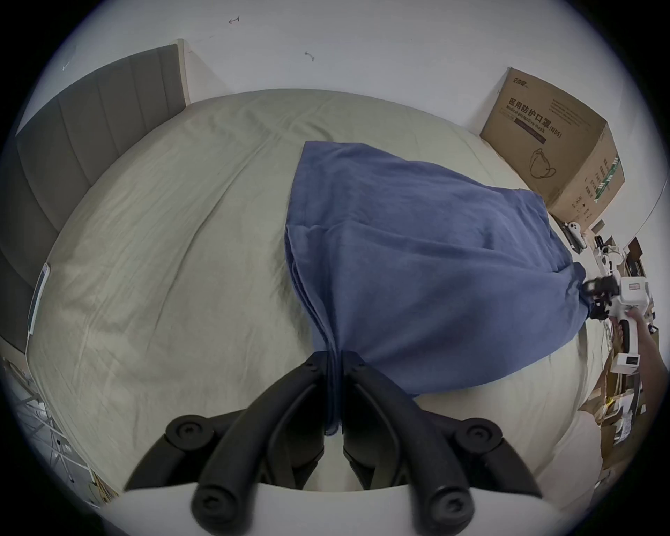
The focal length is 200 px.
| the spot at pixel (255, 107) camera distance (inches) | 16.3 |
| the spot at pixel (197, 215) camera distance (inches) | 7.2 |
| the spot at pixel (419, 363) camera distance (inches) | 5.4 |
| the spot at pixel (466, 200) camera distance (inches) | 10.3 |
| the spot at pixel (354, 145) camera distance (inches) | 10.8 |
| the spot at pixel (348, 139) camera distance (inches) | 12.4 |
